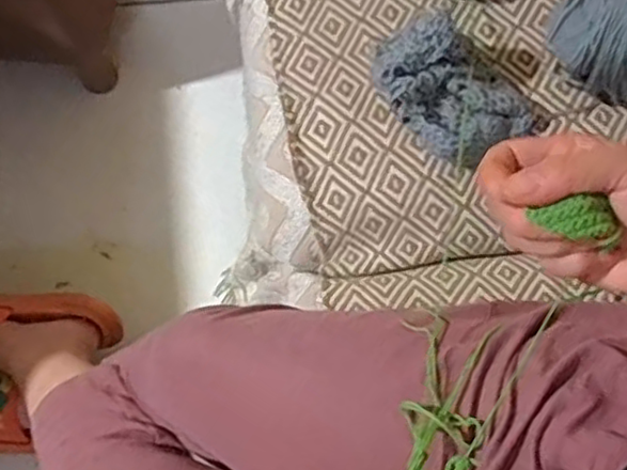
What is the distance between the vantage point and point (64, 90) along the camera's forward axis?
3.269 ft

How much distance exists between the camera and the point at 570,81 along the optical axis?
524 millimetres

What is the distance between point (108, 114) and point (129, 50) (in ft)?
0.298

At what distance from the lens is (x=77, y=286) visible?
2.968 ft

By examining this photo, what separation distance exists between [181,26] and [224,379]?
64.8cm

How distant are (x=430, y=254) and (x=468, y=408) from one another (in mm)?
161

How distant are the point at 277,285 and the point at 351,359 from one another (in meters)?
0.145

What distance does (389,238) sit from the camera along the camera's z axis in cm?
53.3

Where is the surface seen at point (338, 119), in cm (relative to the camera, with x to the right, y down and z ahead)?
(1.9, -8.3, 53.7)

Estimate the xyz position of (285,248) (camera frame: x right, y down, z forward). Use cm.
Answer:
(-2.1, 1.2, 55.9)

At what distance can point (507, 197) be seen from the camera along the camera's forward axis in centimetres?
32.1

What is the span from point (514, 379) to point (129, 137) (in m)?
0.713

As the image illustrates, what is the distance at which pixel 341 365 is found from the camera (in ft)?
1.456

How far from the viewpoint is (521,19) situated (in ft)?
1.810

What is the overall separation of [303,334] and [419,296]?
10.2cm

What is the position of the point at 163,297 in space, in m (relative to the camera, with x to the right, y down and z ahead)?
(-0.182, 0.080, 0.884)

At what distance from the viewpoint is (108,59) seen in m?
0.982

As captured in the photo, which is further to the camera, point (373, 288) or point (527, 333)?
point (373, 288)

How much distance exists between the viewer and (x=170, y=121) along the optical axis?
97.3 centimetres

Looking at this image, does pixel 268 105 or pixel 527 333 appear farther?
pixel 268 105
